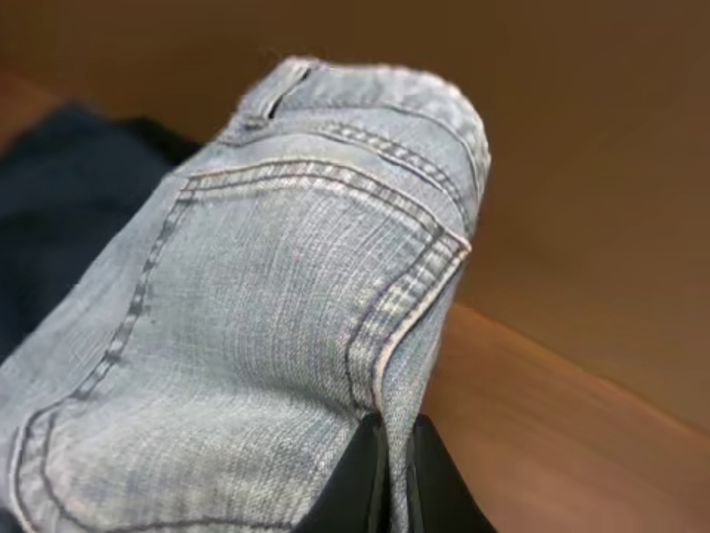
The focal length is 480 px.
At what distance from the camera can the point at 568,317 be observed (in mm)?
491

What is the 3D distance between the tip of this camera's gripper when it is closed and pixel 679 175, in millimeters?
335

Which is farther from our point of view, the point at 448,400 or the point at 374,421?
the point at 448,400

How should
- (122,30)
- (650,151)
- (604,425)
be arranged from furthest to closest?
(604,425) → (122,30) → (650,151)

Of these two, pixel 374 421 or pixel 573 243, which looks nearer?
pixel 374 421

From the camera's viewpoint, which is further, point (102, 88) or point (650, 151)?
point (102, 88)

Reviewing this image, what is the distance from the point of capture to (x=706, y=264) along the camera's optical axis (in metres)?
0.37

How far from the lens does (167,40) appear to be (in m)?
0.41

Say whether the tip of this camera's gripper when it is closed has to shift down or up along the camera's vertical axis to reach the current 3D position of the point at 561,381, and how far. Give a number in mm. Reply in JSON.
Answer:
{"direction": "down", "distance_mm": 98}

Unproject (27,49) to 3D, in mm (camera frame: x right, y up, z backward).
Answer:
(-308, 205, -484)

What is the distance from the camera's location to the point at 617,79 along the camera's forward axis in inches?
11.43

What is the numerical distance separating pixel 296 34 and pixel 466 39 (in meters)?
0.13

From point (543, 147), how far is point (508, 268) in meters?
0.15

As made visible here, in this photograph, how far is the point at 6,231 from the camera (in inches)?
14.85

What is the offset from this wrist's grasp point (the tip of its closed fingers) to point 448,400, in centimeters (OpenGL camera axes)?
(8.7, -10.1, -38.2)

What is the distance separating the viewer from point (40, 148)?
41.9cm

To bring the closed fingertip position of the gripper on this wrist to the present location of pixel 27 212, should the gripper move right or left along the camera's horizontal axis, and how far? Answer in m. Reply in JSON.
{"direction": "left", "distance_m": 0.256}

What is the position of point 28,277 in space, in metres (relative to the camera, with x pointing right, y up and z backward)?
(-0.233, -0.008, -0.367)

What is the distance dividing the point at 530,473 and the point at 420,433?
0.45m

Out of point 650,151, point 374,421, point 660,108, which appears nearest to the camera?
point 374,421

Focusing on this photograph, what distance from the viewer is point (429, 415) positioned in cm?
46.3

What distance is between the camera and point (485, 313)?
0.54 meters

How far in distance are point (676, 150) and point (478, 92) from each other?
0.468 feet

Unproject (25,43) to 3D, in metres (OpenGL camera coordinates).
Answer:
(-0.305, 0.208, -0.477)

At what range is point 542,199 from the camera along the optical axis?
0.39 metres

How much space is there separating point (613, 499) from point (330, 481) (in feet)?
1.75

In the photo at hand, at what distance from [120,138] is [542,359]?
0.48 m
